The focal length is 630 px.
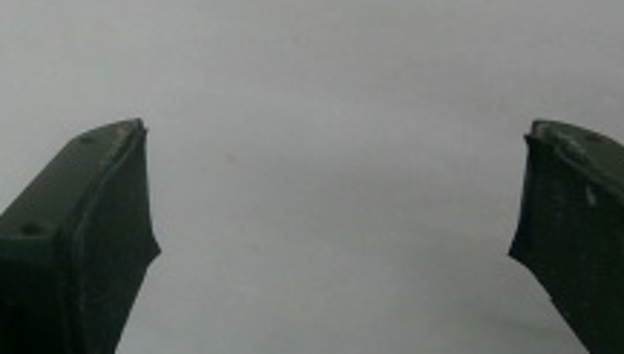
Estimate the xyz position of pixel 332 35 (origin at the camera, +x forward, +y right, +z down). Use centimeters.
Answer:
(15.2, 0.5, -3.5)

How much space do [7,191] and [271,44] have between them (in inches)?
2.91

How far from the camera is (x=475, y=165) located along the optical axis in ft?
0.445

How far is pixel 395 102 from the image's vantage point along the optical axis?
0.471 feet

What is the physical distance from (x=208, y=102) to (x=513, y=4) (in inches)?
3.02

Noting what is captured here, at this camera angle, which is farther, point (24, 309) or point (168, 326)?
point (168, 326)

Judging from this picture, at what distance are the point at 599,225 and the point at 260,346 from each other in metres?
0.074

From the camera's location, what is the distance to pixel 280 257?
0.136 metres

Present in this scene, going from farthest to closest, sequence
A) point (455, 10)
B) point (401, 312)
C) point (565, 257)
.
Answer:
point (455, 10) → point (401, 312) → point (565, 257)

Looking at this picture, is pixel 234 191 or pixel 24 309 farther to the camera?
pixel 234 191

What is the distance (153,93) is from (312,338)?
7.1 centimetres

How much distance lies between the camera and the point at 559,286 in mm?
91

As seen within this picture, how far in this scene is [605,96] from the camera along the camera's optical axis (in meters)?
0.136

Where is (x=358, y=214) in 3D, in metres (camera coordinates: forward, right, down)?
(0.136, 0.010, 0.008)

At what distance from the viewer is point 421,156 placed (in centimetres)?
13.8

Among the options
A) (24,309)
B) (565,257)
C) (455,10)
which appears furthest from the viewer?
(455,10)

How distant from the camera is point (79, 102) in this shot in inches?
6.18

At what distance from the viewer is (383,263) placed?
0.432 ft

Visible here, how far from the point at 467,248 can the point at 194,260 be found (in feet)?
0.192

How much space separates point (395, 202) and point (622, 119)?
52 millimetres

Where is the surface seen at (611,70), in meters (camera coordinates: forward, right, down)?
(0.138, 0.066, -0.024)

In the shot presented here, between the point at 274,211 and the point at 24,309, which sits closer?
the point at 24,309

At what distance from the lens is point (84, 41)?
16.3 cm
